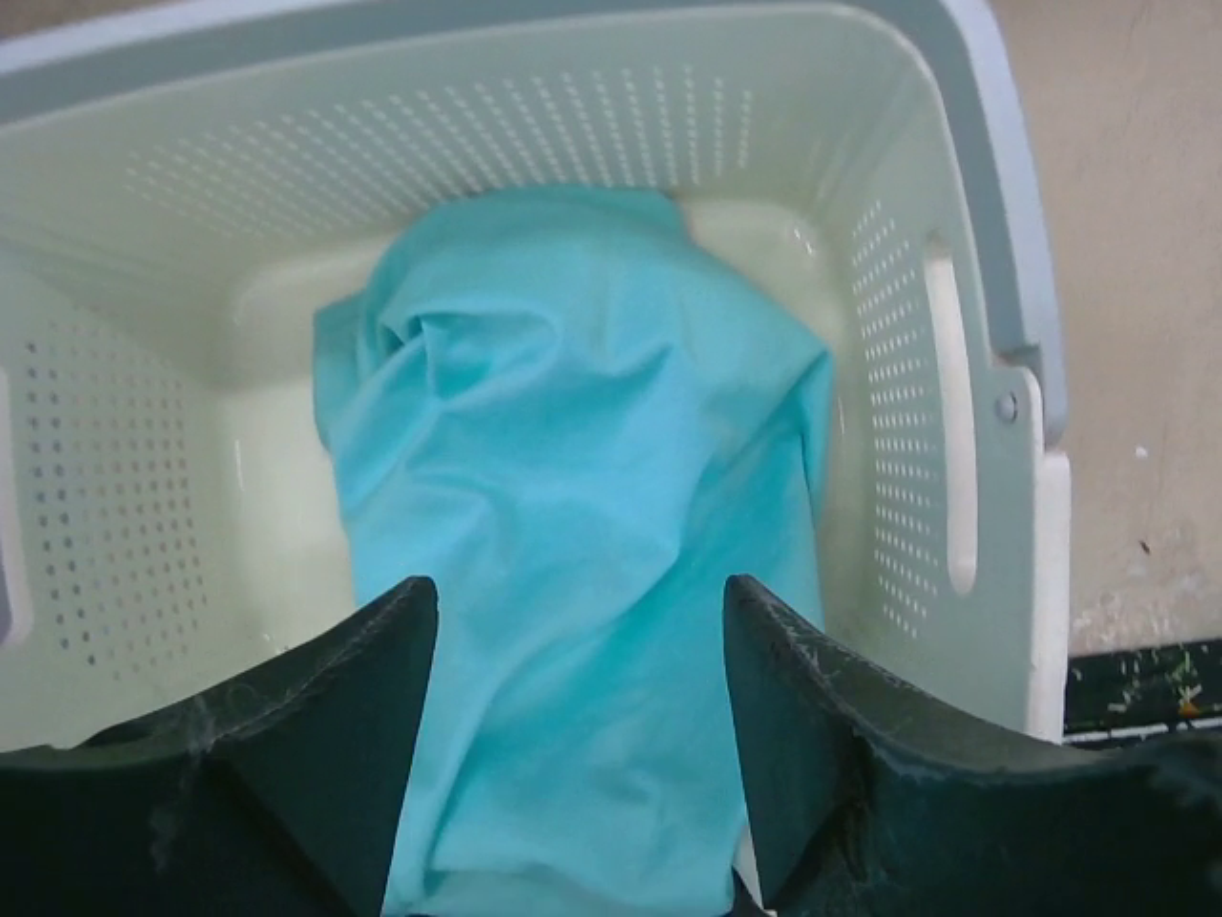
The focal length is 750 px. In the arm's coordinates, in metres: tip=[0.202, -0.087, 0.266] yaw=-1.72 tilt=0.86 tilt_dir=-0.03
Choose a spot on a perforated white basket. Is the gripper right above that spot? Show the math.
Perforated white basket: pixel (214, 163)
Going straight down, the gripper lands at: (648, 533)
Error right in the image ≈ -0.165 m
Error up in the image ≈ 0.143 m
Image right, in the arm's axes = (cos(yaw), sin(yaw)) = (cos(-1.72), sin(-1.72)) = (-0.149, -0.989)
Image up, in the arm's axes = (-sin(yaw), cos(yaw)) = (0.989, -0.149)
Move = error right × image right + error up × image up = -0.165 × (-0.149, -0.989) + 0.143 × (0.989, -0.149) = (0.166, 0.142) m
Target = tip + move = (0.202, -0.087) + (0.166, 0.142) = (0.368, 0.055) m
Distance to move = √(0.166² + 0.142²) = 0.218 m
Lined up (within 0.02 m)? 0.218 ≥ 0.02, so no
